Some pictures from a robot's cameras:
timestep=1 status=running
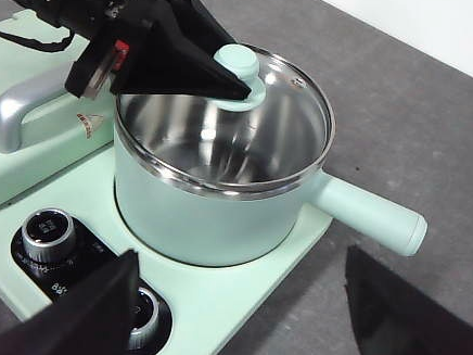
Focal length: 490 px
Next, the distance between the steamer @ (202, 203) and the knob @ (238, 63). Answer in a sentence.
Going straight from the steamer @ (202, 203) to the knob @ (238, 63) covers 96 mm.
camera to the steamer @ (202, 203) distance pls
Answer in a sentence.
Seen from the camera, the steamer @ (202, 203) lies at a depth of 304 mm.
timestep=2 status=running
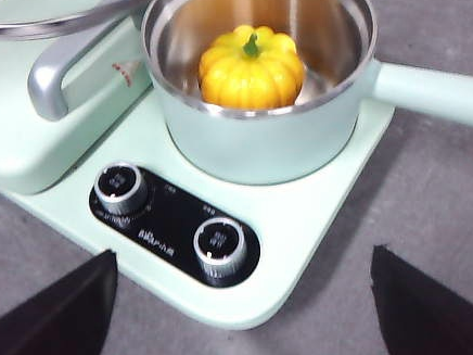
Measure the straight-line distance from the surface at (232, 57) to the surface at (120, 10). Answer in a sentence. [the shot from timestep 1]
The surface at (232, 57) and the surface at (120, 10) are 85 mm apart.
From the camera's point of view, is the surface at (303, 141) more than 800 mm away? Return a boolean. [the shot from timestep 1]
false
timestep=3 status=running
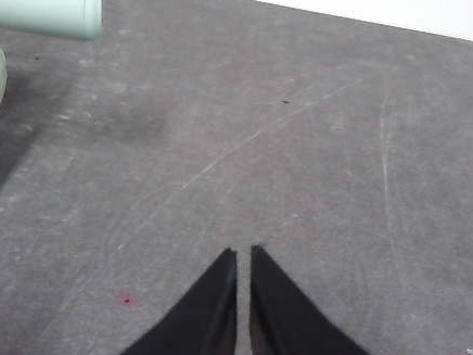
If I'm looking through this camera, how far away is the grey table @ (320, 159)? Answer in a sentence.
Measured from the camera, the grey table @ (320, 159) is 388 mm away.
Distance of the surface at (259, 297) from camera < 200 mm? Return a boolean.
true
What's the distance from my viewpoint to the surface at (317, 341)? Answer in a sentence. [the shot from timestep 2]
The z-distance from the camera to the surface at (317, 341) is 351 mm.
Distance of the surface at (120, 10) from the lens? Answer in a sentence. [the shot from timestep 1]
The surface at (120, 10) sits 268 mm from the camera.
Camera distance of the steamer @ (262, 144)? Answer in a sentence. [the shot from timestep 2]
Along the camera's viewing axis, the steamer @ (262, 144) is 307 mm out.
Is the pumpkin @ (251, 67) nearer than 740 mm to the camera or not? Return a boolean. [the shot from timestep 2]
true
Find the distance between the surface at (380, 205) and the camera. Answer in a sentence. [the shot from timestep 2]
The range from the camera to the surface at (380, 205) is 402 mm.
